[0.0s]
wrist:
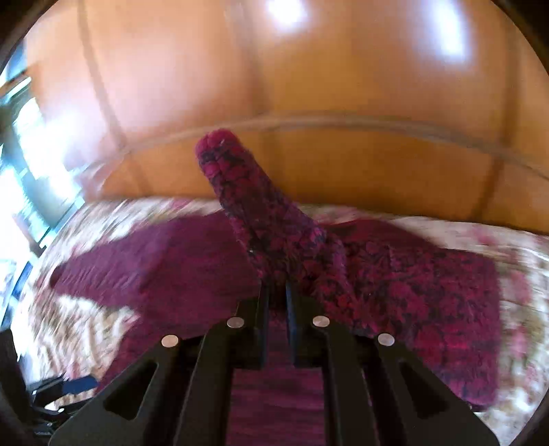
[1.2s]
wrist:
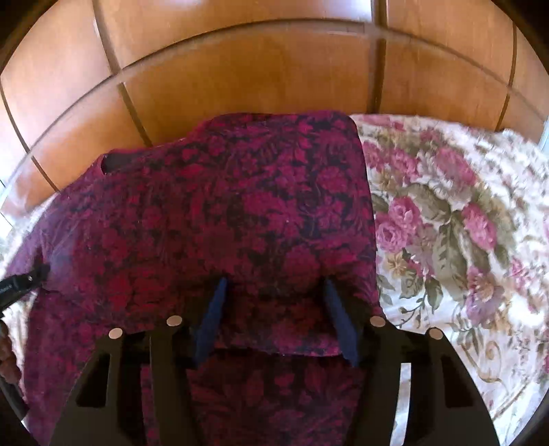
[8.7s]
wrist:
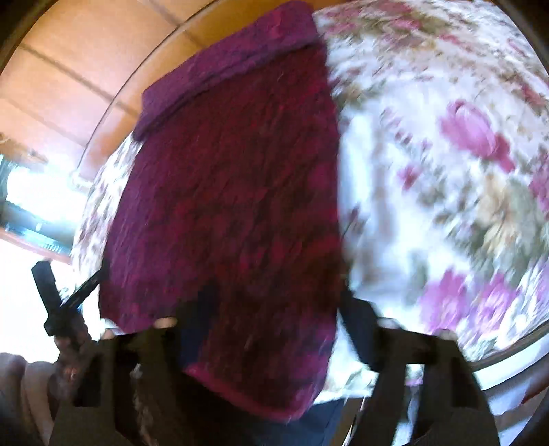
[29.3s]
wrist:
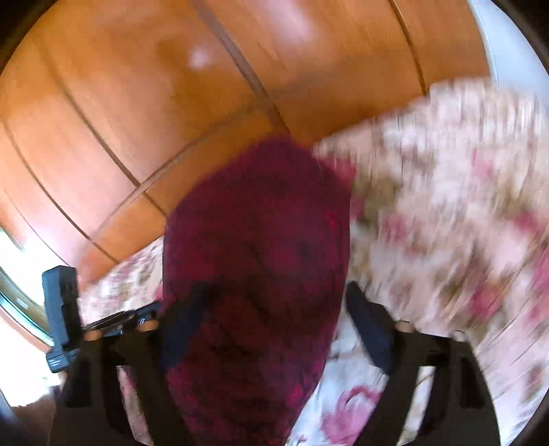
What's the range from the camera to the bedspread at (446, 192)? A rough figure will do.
Around 20 cm.
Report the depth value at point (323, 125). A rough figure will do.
44 cm, roughly.
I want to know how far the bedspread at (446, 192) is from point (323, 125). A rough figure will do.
About 33 cm, straight-line.
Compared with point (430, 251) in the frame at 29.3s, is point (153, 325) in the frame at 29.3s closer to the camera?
Yes
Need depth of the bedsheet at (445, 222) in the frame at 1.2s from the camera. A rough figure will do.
The bedsheet at (445, 222) in the frame at 1.2s sits about 15 cm away.
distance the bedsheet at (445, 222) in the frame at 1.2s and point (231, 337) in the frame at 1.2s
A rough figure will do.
19 cm or so.
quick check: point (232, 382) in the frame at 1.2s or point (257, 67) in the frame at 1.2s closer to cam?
Point (232, 382) in the frame at 1.2s is in front.
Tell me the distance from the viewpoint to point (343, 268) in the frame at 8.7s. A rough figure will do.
It's 12 cm away.
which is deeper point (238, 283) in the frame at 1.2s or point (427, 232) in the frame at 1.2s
I'd go with point (427, 232) in the frame at 1.2s.
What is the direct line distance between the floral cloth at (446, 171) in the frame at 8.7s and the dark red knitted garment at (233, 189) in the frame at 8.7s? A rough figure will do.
Looks like 17 cm.
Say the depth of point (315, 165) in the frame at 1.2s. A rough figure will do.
I'd estimate 12 cm.
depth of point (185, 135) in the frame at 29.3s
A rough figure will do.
43 cm, roughly.
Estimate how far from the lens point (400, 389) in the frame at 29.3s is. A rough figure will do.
About 4 cm.
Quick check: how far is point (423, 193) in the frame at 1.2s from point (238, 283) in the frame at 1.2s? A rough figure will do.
They're about 18 cm apart.
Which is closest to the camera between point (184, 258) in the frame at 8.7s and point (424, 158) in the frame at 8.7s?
It looks like point (424, 158) in the frame at 8.7s is nearer.
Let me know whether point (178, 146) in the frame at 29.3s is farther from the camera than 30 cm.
Yes
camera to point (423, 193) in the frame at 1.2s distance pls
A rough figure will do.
17 cm.
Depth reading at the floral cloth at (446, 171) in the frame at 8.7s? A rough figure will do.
Estimated at 10 cm.
